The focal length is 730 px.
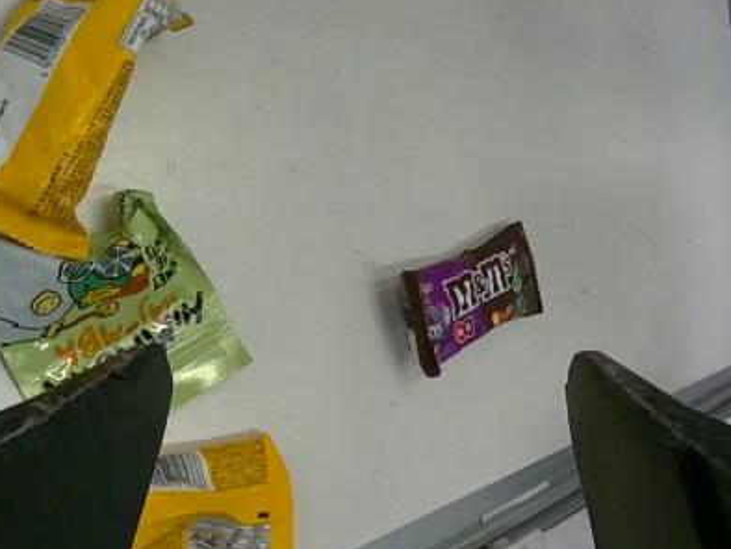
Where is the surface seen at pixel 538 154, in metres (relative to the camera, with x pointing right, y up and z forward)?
(0.121, 0.083, 0.503)

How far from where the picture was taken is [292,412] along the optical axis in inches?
14.07

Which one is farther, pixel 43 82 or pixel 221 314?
pixel 221 314

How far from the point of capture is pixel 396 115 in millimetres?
414

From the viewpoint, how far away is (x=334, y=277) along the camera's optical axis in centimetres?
37.9

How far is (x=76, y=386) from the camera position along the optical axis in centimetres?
11.8

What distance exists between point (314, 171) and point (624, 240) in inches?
12.11

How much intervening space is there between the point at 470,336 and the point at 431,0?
0.203 meters

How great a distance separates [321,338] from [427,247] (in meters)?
0.093

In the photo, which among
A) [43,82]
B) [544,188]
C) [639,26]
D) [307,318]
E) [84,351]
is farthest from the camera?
[639,26]

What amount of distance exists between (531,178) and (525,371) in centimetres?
13.1

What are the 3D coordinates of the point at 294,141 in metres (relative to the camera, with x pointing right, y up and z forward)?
(-0.035, 0.066, 0.367)

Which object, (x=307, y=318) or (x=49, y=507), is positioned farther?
(x=307, y=318)

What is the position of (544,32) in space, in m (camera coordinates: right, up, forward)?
(0.128, 0.172, 0.515)

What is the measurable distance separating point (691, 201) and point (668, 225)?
2.03 inches

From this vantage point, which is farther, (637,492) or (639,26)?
(639,26)

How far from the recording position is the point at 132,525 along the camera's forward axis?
5.23 inches

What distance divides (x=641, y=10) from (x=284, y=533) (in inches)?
20.52

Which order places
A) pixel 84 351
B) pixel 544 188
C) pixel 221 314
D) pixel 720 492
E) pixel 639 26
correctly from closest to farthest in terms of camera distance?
1. pixel 720 492
2. pixel 84 351
3. pixel 221 314
4. pixel 544 188
5. pixel 639 26

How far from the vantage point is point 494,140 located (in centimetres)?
47.2

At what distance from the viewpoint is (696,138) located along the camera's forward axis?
0.673m

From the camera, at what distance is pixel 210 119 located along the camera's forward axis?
336 millimetres

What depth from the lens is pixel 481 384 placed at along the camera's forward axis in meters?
0.451
